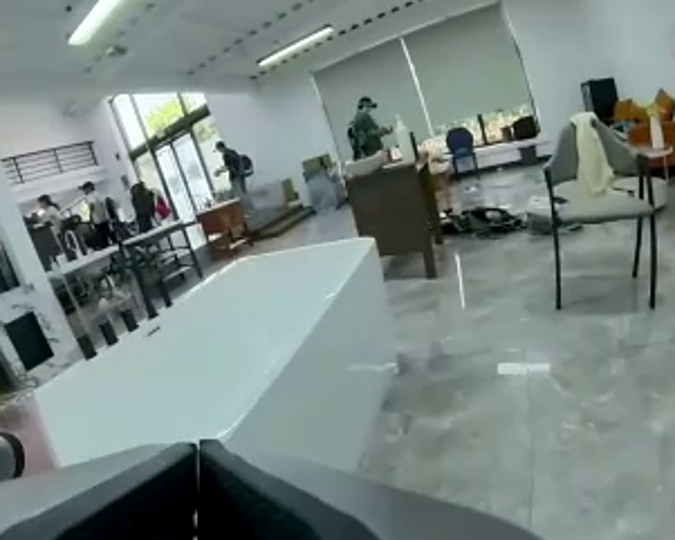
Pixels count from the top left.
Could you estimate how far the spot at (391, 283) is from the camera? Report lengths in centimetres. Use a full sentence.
The spot at (391, 283) appears at a camera distance of 242 centimetres.

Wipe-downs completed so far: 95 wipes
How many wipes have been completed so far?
So far, 95 wipes have been completed.

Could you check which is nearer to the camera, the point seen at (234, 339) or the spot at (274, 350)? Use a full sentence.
Looking at the point seen at (234, 339) and the spot at (274, 350), what sits nearer the lens is the point seen at (234, 339).

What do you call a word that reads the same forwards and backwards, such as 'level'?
A palindrome

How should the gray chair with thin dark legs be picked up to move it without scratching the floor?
Lift it by its frame, don't drag it

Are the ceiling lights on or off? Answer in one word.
On

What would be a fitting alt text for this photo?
A tilted view of a bright room with a shiny tiled floor, scattered furniture and several people in the background.

